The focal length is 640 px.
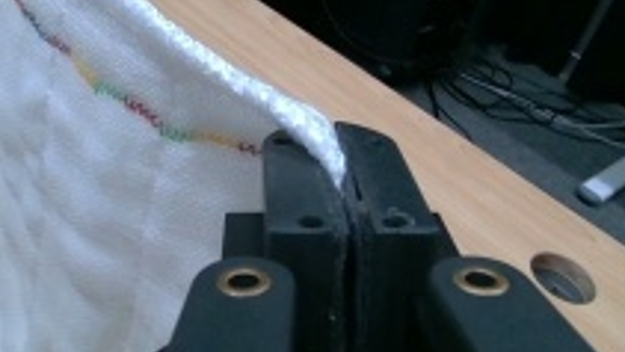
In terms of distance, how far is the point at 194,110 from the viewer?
0.403 feet

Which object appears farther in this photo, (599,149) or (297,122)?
(599,149)

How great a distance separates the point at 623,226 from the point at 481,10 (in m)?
0.771

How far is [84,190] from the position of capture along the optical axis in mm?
162

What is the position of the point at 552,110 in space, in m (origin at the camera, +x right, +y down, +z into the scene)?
(0.763, -0.212, 2.094)

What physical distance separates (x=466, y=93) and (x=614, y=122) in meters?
0.481

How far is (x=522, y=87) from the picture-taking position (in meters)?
2.179

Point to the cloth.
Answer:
[45,158]

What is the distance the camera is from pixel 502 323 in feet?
0.214

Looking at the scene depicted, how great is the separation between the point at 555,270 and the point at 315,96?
0.252 metres

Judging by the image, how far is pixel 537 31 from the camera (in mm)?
2294

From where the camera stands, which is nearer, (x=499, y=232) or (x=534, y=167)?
(x=499, y=232)

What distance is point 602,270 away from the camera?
0.513 m

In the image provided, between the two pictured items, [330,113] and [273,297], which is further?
[330,113]

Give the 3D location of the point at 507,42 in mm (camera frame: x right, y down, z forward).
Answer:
(713, -492, 2376)

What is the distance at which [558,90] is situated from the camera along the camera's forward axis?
222.5 centimetres

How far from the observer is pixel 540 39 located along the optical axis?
7.537 feet

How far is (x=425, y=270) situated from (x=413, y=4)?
1.736 meters
